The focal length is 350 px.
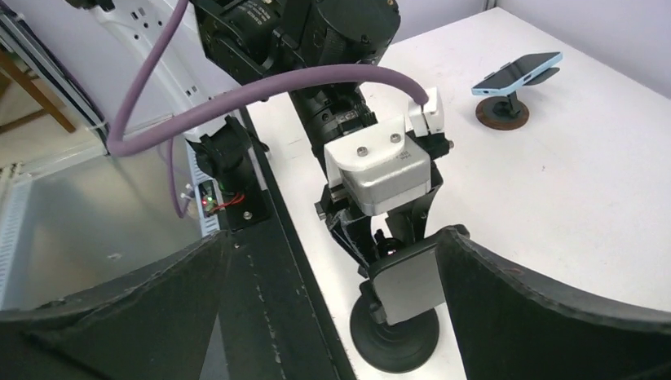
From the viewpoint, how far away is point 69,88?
27.04 inches

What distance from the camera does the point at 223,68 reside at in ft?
0.92

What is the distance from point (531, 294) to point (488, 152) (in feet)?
1.90

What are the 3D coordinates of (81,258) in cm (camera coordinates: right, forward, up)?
(-44.3, 59.9, -11.9)

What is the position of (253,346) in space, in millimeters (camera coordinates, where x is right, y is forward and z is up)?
(-110, 459, -205)

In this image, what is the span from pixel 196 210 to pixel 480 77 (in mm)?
628

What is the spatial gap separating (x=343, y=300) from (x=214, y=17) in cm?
37.3

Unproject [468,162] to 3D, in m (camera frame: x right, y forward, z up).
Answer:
(0.223, 0.599, 0.048)

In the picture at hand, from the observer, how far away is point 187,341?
0.10 metres

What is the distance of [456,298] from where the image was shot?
122 mm

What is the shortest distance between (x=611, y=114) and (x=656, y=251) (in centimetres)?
27.3

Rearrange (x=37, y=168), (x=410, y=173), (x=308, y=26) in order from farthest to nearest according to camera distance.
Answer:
(x=37, y=168) > (x=308, y=26) > (x=410, y=173)

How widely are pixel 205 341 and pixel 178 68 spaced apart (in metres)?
0.43

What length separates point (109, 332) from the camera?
0.07 meters

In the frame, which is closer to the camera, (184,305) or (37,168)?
(184,305)

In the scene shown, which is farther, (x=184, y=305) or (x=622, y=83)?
(x=622, y=83)

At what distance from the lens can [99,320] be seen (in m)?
0.07

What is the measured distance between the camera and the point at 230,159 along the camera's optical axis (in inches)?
21.90

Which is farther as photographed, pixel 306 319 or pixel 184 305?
pixel 306 319

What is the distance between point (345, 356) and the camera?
438 mm

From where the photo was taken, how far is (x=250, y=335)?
1.538 feet

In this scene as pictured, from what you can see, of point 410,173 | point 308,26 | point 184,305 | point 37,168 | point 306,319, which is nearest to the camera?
point 184,305

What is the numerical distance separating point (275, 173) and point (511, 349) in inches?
23.45
